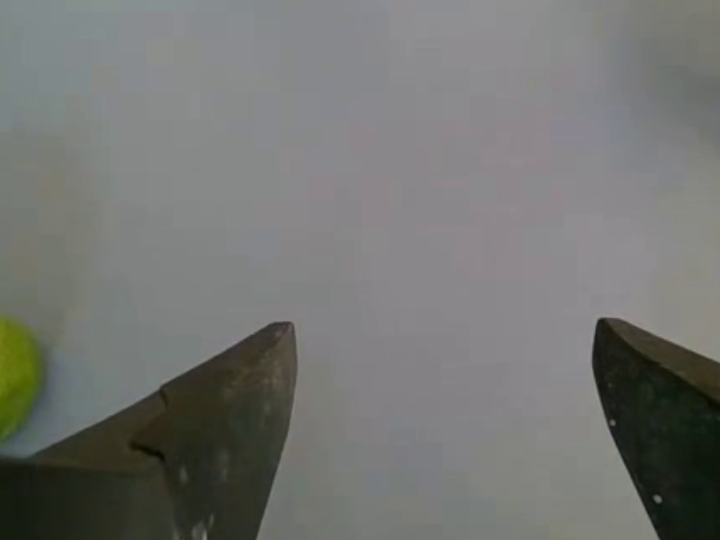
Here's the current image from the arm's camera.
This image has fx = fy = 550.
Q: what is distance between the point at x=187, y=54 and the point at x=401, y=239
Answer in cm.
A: Approx. 13.0 cm
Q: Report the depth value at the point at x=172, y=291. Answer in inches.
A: Approx. 8.3 in
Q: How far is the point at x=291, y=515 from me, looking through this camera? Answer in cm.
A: Approx. 18.7 cm
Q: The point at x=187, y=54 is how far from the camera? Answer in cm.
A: Approx. 24.9 cm
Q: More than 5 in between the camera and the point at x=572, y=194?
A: Yes
